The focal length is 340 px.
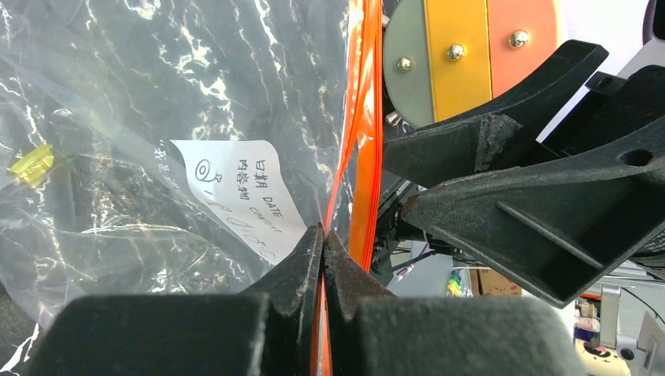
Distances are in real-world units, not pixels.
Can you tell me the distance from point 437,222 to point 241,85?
10.88 inches

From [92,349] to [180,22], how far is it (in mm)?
326

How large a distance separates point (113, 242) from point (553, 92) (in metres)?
0.300

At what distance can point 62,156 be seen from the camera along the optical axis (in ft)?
0.748

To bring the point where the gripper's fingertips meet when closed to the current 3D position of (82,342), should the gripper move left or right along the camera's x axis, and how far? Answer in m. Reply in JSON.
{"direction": "left", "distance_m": 0.021}

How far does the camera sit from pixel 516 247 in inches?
5.58

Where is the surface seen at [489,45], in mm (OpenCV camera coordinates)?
(212, -190, 436)

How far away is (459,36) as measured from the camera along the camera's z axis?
0.449m

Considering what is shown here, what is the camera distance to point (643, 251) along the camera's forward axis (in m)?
0.166

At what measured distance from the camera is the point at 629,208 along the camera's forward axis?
12.7 cm

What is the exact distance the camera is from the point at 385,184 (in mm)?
580

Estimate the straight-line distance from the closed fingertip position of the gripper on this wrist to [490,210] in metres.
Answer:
0.069

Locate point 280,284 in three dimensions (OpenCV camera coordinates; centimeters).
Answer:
(-1.1, 2.3, 8.4)

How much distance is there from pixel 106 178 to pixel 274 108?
0.188 meters

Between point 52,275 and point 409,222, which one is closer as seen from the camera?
point 409,222

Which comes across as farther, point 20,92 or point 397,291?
point 397,291

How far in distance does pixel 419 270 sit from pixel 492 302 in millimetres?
700

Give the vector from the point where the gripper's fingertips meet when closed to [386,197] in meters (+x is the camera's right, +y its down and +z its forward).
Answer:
(0.104, -0.009, 0.429)

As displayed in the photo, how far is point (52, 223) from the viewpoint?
22.4 cm

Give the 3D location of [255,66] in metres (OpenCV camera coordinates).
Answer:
(-0.075, -0.132, 0.358)

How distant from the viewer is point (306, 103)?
422 mm

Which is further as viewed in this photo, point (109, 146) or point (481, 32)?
point (481, 32)

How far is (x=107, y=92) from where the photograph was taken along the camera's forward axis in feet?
0.816

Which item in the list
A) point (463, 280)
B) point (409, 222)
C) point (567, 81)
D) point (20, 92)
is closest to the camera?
point (409, 222)

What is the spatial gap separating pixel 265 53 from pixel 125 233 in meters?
0.231

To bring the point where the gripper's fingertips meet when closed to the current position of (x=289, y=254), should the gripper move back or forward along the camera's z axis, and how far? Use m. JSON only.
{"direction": "back", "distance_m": 0.042}

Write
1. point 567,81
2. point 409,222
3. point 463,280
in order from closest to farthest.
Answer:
1. point 409,222
2. point 567,81
3. point 463,280
